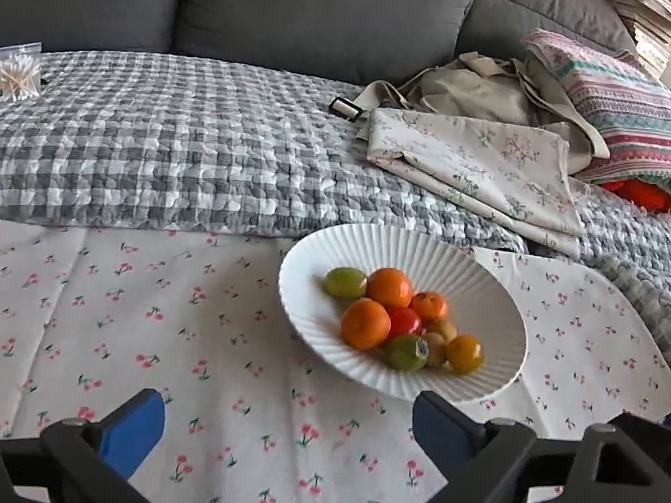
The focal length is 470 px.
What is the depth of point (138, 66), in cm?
71.2
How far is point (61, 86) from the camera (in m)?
0.583
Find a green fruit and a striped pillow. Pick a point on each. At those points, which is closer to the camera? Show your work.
Green fruit: at (344, 283), depth ≈ 38.0 cm
Striped pillow: at (653, 137), depth ≈ 56.2 cm
Comparison: 38.0 < 56.2
Closer to the camera: green fruit
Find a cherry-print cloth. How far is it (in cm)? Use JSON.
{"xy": [15, 329], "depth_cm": 32.4}
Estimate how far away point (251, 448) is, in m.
0.287
